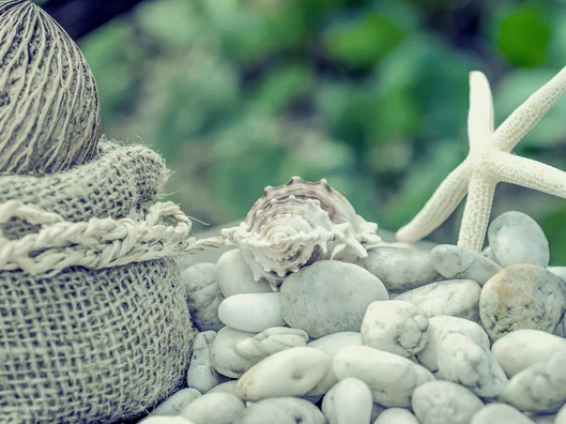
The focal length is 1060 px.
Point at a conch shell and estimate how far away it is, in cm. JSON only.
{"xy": [300, 230], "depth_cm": 34.9}
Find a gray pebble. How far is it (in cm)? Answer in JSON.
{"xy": [329, 297], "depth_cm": 35.0}
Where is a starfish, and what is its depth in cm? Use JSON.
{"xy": [499, 164], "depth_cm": 40.6}
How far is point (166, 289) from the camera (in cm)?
34.4
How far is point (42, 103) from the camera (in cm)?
32.3
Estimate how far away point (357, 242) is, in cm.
36.7
